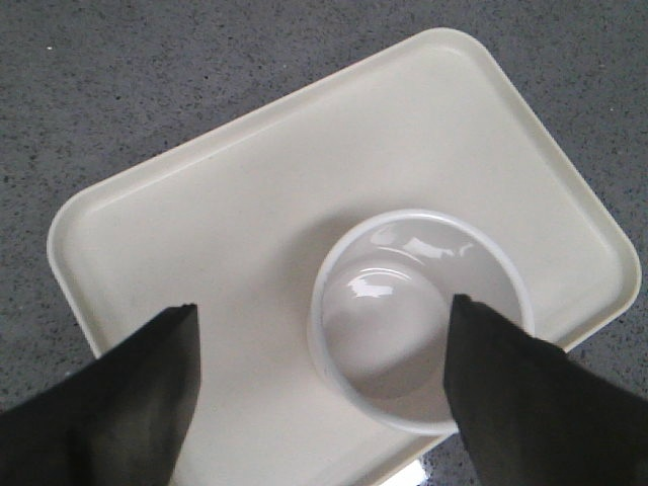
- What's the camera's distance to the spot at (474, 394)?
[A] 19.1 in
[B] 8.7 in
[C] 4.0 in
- [C] 4.0 in
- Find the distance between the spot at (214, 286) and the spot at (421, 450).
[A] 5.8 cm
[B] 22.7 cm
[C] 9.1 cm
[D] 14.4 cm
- [D] 14.4 cm
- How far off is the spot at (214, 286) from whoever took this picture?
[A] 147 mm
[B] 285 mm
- [B] 285 mm
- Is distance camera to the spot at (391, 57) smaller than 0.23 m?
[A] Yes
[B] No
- [B] No
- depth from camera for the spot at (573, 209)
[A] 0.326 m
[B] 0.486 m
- [A] 0.326 m
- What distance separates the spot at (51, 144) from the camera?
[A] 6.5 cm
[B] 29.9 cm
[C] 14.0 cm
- [B] 29.9 cm
